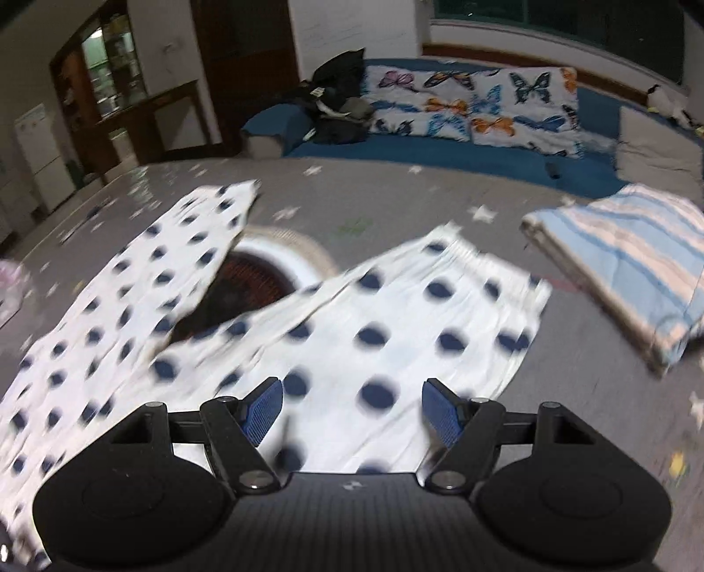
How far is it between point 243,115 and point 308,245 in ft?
8.40

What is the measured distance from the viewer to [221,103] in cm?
213.6

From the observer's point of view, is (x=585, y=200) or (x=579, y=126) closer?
(x=585, y=200)

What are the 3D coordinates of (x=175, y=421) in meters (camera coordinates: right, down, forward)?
(-0.050, 0.033, 0.079)

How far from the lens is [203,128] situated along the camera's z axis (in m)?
2.33

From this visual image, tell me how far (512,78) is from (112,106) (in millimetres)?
4770

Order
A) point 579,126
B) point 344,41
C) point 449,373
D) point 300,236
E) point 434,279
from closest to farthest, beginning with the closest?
1. point 449,373
2. point 434,279
3. point 300,236
4. point 579,126
5. point 344,41

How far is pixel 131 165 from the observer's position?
307.1 cm

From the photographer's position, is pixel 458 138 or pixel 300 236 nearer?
pixel 300 236

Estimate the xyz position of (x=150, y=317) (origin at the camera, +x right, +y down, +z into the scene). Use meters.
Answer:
(-0.172, 0.011, 0.243)

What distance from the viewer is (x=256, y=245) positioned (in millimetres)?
311

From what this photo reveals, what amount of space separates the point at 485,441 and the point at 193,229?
37.1 centimetres

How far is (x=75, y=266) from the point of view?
348 mm

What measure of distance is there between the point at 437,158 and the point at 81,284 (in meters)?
1.24

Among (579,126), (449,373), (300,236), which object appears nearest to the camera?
(449,373)

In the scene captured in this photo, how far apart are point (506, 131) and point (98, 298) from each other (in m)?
1.63

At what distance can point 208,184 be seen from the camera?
1.439 ft

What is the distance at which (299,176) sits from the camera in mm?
410

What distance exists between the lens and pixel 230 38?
1.79 meters

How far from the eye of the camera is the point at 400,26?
1345 mm

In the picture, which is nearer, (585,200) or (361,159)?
(585,200)

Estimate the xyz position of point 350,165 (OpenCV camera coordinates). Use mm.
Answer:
(-2, -189, 417)

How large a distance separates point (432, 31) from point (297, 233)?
2.30 m
